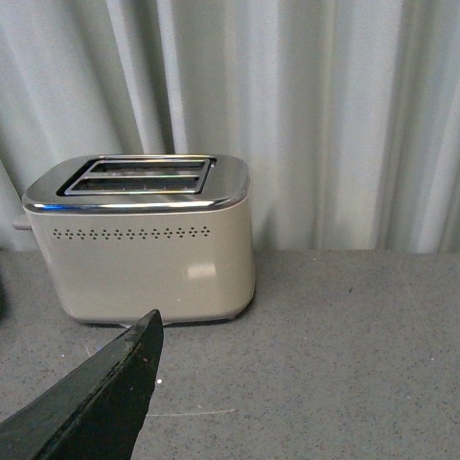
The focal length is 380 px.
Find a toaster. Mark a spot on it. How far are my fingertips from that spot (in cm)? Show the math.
Where the fingertips would meet: at (310, 320), depth ≈ 10.0 cm
Toaster: at (140, 234), depth ≈ 41.2 cm
Ahead = object depth − fingertip depth = 41.2 − 10.0 = 31.2 cm
Right of the fingertips ≈ -15.9 cm
Down from the fingertips ≈ -2.3 cm
Distance = √(ahead² + right² + down²) = √(31.2² + (-15.9)² + (-2.3)²) = 35.1 cm
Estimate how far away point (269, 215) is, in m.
0.649
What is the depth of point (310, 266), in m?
0.618
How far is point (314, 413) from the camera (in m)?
0.391
